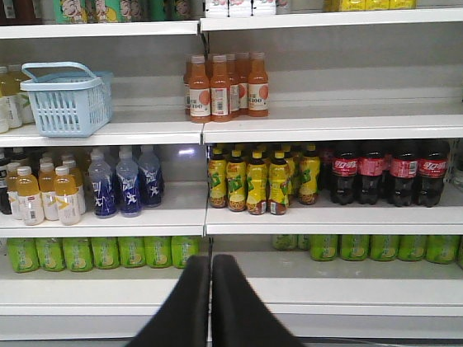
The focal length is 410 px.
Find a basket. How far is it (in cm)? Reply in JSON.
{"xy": [65, 100], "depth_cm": 110.3}
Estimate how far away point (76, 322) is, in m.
1.38
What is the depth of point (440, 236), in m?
1.41
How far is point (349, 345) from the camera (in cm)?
133.6
